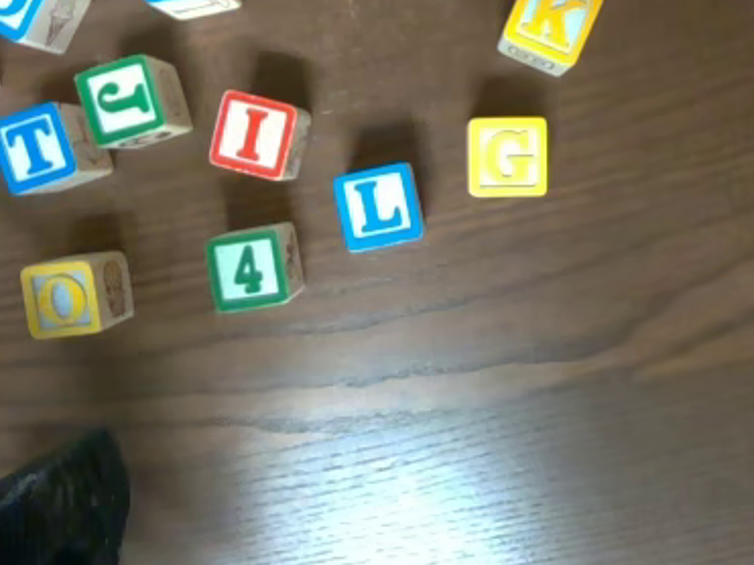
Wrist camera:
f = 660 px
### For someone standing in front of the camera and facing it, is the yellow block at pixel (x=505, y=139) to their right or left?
left

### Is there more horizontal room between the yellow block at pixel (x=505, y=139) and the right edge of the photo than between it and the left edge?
no

